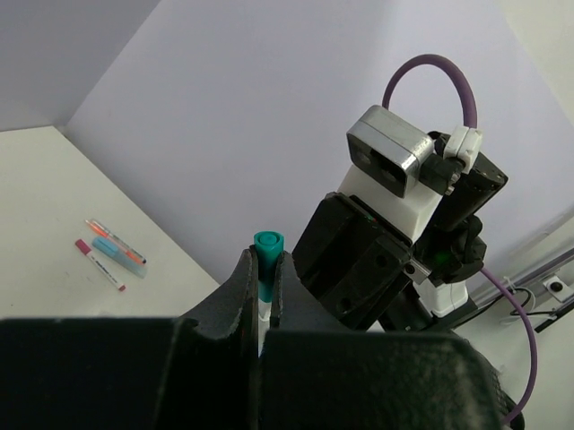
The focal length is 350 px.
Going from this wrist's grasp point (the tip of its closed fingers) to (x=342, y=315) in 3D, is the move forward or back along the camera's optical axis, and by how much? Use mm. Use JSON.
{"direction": "forward", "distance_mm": 53}

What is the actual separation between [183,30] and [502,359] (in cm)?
125.2

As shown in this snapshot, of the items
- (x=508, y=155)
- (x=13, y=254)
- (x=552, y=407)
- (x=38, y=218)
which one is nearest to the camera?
(x=13, y=254)

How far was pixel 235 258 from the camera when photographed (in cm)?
92.3

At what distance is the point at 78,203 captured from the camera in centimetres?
71.0

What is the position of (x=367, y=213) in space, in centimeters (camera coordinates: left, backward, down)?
(-5.0, -21.6, -0.2)

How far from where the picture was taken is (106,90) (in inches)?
31.93

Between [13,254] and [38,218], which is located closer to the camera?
[13,254]

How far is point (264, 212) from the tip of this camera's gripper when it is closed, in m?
0.73

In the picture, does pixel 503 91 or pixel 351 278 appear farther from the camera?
pixel 503 91

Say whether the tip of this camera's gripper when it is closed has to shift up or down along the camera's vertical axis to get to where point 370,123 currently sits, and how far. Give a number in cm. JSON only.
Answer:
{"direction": "up", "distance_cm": 6.8}

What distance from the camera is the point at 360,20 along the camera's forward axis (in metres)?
0.72

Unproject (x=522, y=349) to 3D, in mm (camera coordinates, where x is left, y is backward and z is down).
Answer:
(-707, -1037, 397)

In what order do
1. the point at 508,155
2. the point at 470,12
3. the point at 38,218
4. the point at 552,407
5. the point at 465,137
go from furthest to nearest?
the point at 552,407
the point at 508,155
the point at 470,12
the point at 38,218
the point at 465,137

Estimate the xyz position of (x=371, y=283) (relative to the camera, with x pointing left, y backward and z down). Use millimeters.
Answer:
(-48, -198, 37)

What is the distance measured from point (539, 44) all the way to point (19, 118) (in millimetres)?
1082

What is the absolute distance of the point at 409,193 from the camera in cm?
20.2

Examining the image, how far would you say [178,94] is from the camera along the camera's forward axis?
0.80 metres

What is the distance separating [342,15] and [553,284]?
0.77m

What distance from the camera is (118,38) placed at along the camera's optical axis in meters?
0.73

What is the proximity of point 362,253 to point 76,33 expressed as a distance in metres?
0.69

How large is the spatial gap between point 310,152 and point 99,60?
50.1 centimetres

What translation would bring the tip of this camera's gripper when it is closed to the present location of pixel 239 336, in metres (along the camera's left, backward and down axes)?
(0.003, 0.085, 0.004)

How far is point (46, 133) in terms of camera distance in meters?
0.77

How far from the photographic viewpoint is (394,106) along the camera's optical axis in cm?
77.7

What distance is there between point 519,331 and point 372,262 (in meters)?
1.08

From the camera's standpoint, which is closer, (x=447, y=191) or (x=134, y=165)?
(x=447, y=191)
